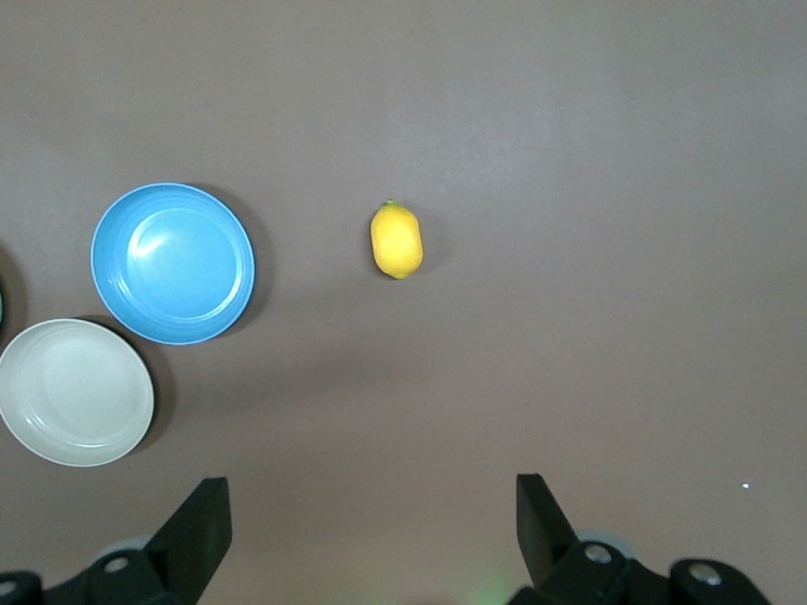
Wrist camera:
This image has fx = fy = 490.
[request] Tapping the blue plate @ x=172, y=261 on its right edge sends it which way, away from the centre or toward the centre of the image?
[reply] away from the centre
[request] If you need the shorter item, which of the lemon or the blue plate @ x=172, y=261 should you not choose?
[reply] the blue plate
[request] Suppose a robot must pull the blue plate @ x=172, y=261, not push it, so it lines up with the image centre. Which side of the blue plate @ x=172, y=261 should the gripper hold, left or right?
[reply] right
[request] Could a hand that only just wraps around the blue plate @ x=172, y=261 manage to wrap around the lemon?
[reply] yes
